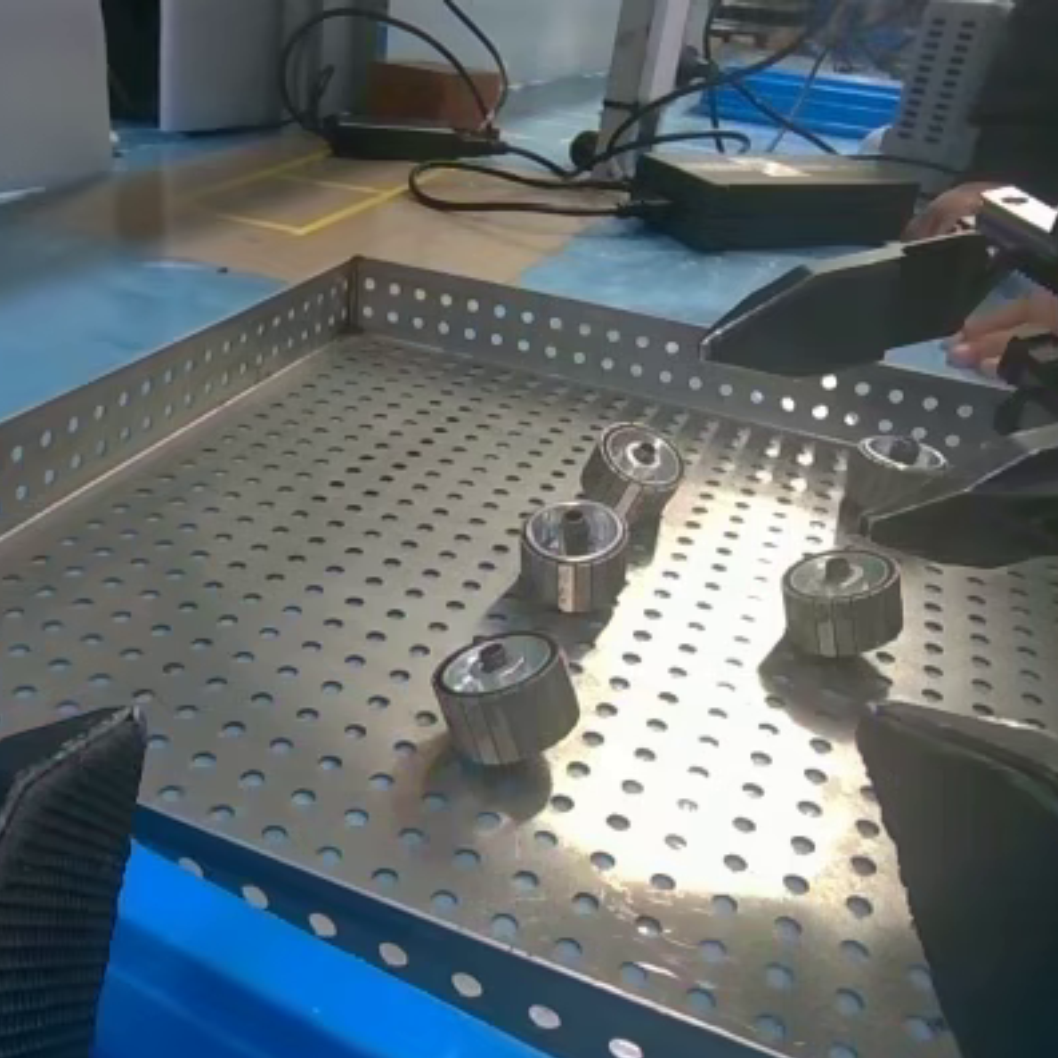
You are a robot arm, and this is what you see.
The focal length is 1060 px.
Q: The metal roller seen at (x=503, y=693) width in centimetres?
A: 3.4
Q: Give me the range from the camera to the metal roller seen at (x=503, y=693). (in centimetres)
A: 27.4
